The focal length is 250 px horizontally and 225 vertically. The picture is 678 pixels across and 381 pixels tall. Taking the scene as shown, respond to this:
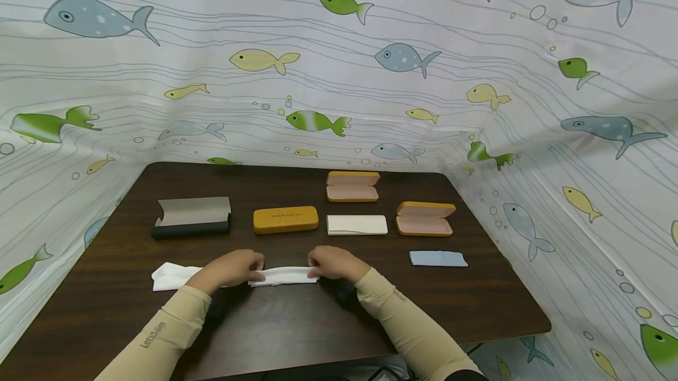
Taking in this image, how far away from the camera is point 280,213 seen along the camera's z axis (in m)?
0.63

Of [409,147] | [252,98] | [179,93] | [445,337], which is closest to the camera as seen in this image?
[445,337]

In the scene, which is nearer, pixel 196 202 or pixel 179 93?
pixel 179 93

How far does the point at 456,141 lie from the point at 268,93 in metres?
0.58

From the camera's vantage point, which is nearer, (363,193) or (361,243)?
(361,243)

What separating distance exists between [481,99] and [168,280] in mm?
884

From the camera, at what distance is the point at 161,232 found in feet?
1.86

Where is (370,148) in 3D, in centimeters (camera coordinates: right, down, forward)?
(8.5, -14.3, 76.4)

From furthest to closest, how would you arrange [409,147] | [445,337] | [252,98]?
[409,147] > [252,98] > [445,337]

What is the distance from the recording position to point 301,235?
631mm

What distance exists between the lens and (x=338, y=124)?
0.68 metres

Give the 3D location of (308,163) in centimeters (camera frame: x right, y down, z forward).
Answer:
(-11.5, -9.6, 79.3)

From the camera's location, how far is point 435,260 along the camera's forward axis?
624 millimetres

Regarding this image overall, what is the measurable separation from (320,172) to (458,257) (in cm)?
49.8

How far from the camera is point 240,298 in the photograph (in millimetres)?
488

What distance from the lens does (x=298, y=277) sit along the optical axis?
53.7 cm

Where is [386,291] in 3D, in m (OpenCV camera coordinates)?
(0.078, 0.202, 0.443)

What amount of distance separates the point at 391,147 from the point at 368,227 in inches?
11.60

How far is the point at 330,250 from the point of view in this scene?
20.29 inches

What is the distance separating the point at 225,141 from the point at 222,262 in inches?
16.67

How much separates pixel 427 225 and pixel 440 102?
0.37m

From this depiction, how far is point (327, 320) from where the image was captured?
0.49m

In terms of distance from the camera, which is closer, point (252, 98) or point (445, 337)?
point (445, 337)
